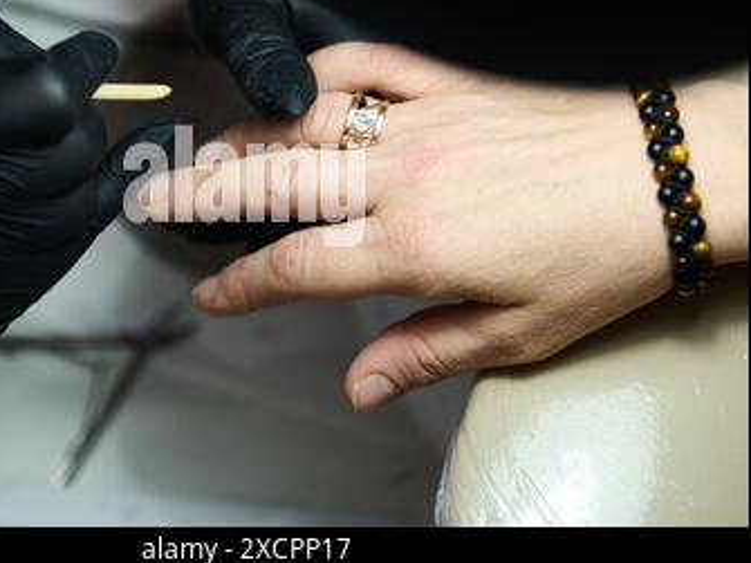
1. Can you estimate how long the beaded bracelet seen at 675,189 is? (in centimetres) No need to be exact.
7 cm.
